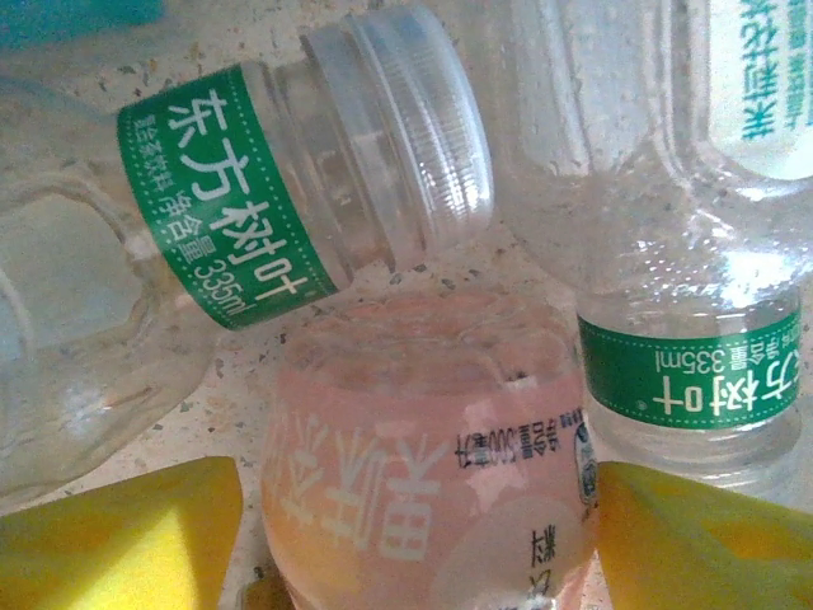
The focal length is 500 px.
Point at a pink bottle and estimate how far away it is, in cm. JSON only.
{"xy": [432, 432], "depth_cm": 7.8}
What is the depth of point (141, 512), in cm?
6.9
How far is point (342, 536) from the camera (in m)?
0.079
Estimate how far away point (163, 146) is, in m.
0.064
